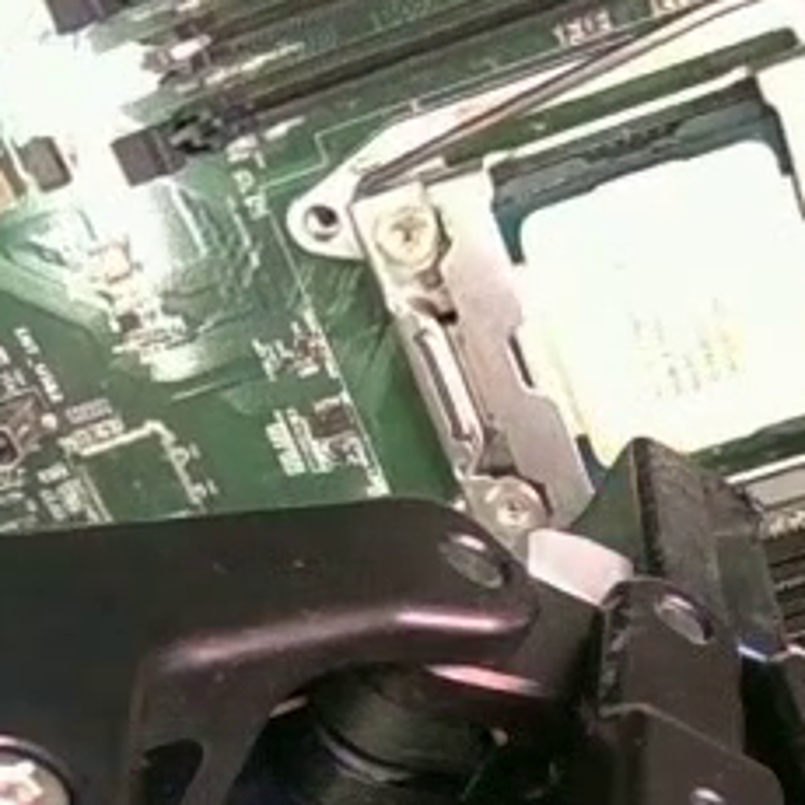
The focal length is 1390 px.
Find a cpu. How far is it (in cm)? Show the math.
Pixel: (677, 295)
Endpoints: (636, 171), (729, 443)
Size in pixels = √((729 − 636)² + (443 − 171)²) = 287 px
True size ≈ 4.5 cm
Depth = focal length × true size / size in pixels = 1390 × 4.5 / 287 = 21.8 cm
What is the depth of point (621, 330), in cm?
21.1
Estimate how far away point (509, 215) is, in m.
0.204
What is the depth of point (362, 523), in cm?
11.0
